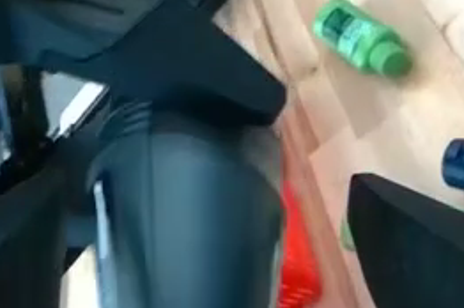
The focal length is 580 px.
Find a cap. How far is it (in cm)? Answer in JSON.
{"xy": [461, 153], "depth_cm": 31.3}
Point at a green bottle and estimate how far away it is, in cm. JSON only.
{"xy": [367, 43], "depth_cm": 41.0}
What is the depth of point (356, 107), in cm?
42.9
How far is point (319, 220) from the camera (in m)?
0.410
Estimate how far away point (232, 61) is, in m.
0.112
